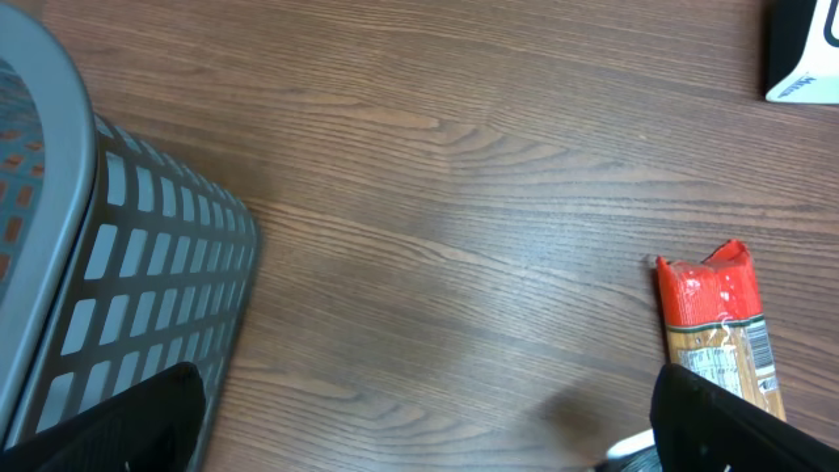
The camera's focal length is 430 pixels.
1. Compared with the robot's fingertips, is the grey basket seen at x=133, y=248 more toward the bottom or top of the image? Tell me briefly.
The grey basket seen at x=133, y=248 is closer to the top edge than the robot's fingertips.
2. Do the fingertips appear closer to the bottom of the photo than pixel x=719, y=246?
Yes.
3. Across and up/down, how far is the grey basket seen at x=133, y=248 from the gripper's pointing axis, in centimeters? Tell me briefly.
You'd move 15.2 centimeters to the left and 3.1 centimeters down.
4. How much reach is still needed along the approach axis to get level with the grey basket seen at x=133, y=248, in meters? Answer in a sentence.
The forward offset of the grey basket seen at x=133, y=248 from the gripper's fingertips along the gripper's axis is 0.126 meters.
